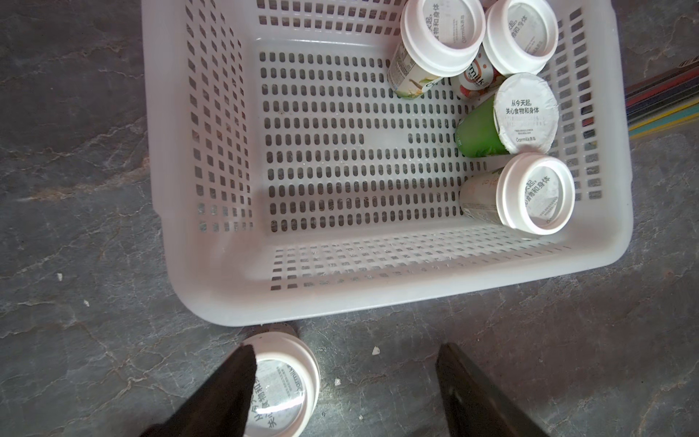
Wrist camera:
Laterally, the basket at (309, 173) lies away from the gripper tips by 0.038 m left.
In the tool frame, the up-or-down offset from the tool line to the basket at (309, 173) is 0.011 m up.
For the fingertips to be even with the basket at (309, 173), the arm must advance 0.181 m.
